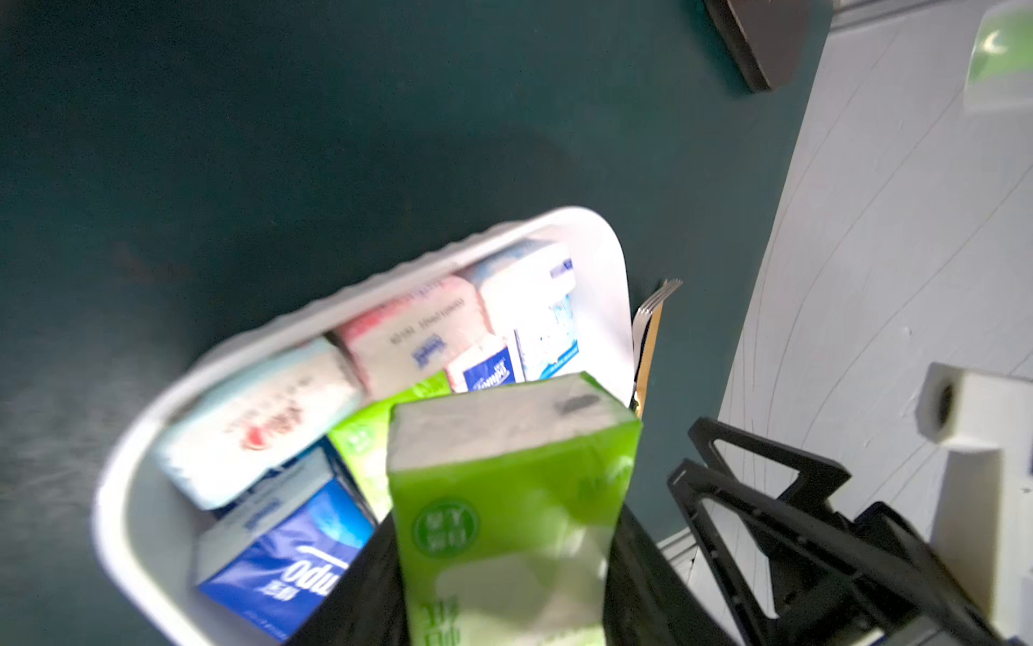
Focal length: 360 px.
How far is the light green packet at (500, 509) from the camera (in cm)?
6.9
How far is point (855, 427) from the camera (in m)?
0.432
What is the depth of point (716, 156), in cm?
36.2
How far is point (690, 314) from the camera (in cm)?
39.8
